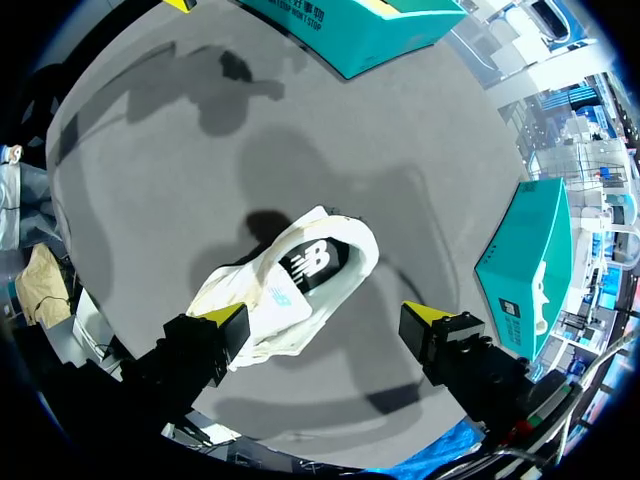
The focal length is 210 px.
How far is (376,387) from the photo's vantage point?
1.024 feet

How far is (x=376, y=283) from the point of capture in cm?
29.7

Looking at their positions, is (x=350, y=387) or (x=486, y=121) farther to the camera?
(x=486, y=121)

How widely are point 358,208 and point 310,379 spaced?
28.4 centimetres

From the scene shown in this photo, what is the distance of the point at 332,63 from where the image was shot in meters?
0.26

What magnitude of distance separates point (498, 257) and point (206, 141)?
0.52 metres

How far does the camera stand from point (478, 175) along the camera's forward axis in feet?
1.08

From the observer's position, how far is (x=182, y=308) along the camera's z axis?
245 millimetres

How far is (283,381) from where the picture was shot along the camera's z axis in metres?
0.28

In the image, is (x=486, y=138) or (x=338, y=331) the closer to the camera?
(x=338, y=331)

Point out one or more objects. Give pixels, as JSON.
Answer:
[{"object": "shoe", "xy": [291, 279]}]

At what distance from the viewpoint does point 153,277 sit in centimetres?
23.4

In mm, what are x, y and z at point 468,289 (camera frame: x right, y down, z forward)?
(285, 117, 338)

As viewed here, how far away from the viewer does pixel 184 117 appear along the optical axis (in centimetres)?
23.0

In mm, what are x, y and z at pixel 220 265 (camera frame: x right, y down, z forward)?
(-138, 47, 255)

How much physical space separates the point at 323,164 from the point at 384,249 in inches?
5.75

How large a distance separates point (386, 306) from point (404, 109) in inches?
12.53
